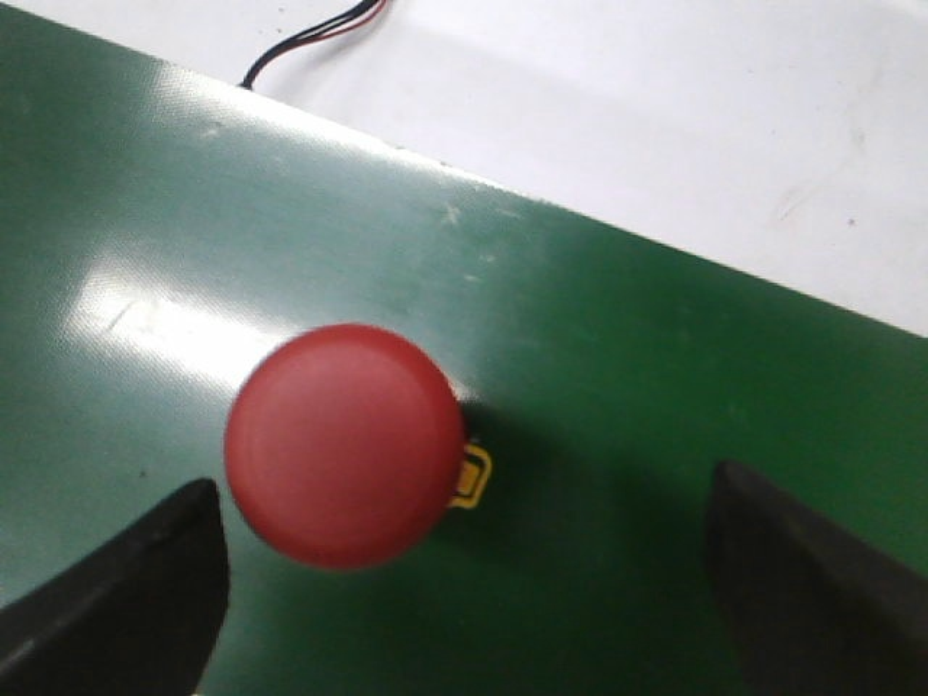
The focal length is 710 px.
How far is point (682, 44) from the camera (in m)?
0.284
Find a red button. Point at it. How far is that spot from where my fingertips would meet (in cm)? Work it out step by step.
Where the fingertips would meet: pixel (478, 527), depth ≈ 11.7 cm
Red button: pixel (345, 442), depth ≈ 10.3 cm
Forward = object depth - fingertip depth = 10.3 - 11.7 = -1.4 cm
Right of the fingertips ≈ -1.9 cm
Down from the fingertips ≈ -1.6 cm
Distance = sqrt(forward^2 + right^2 + down^2) = sqrt((-1.4)^2 + (-1.9)^2 + (-1.6)^2) = 2.9 cm
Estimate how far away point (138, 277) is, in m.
0.187
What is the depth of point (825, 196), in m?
0.277
